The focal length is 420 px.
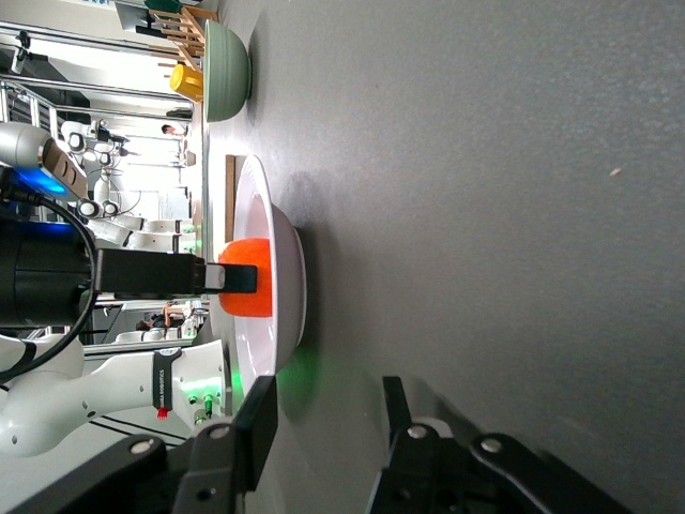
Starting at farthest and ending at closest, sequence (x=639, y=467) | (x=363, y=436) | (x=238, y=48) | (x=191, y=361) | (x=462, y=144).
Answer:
(x=191, y=361)
(x=238, y=48)
(x=363, y=436)
(x=462, y=144)
(x=639, y=467)

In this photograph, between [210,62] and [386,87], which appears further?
[210,62]

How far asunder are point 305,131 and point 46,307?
0.24 metres

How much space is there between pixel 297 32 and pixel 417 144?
0.23m

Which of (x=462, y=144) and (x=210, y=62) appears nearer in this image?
(x=462, y=144)

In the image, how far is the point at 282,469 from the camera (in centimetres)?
39.8

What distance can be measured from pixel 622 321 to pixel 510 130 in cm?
6.1

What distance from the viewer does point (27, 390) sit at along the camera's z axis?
0.72m

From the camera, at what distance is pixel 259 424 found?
0.446ft

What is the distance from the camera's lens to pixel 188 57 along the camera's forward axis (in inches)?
44.10

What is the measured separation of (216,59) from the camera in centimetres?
51.5

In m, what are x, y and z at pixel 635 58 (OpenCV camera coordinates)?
(0.061, -0.043, 0.087)

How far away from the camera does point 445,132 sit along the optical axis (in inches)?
5.86

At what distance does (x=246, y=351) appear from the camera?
1.331 ft

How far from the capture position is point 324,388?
10.83 inches

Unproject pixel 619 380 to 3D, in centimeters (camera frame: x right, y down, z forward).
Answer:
(6.0, 2.7, 9.0)

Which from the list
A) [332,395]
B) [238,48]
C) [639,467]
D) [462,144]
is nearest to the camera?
[639,467]

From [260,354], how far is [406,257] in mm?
248

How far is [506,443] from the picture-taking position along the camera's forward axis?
107 millimetres

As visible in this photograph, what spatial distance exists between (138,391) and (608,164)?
91.1 centimetres

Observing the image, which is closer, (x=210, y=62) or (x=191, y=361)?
(x=210, y=62)

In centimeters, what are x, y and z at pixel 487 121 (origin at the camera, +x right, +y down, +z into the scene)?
(4.4, -4.3, 12.9)

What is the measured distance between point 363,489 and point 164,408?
2.505ft
